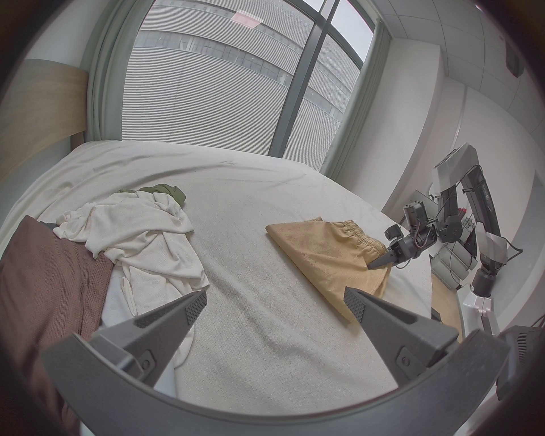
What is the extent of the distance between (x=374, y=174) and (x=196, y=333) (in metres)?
2.19

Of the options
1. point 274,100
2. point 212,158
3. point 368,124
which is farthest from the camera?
point 368,124

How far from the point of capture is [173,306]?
0.06 metres

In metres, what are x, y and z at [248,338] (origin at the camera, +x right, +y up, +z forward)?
(-0.030, -0.152, 0.153)

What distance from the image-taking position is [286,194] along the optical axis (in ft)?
1.89

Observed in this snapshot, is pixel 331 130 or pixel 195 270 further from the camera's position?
pixel 331 130

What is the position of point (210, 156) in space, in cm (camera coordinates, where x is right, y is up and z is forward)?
(-33.7, 34.0, 73.4)

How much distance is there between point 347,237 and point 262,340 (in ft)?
1.00

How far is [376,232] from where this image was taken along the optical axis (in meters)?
0.57

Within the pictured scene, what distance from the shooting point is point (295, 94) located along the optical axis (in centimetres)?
109.8

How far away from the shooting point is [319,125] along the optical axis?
4.648 feet

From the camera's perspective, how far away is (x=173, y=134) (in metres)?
0.86

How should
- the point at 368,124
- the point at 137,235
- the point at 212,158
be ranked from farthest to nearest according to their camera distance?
the point at 368,124, the point at 212,158, the point at 137,235

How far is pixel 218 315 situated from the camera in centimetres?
16.6

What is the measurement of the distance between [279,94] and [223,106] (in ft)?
1.81

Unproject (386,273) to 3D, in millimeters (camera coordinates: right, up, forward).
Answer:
(262, -127, 272)

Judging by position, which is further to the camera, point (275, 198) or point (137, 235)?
point (275, 198)

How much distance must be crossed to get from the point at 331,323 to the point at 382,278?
0.477ft

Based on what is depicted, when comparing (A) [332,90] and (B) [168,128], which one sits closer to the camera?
(B) [168,128]

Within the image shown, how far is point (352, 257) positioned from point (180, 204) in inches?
16.37

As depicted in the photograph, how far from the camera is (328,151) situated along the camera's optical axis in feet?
5.56

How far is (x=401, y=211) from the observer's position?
1.82 m

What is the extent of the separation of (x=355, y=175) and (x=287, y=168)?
4.367 feet
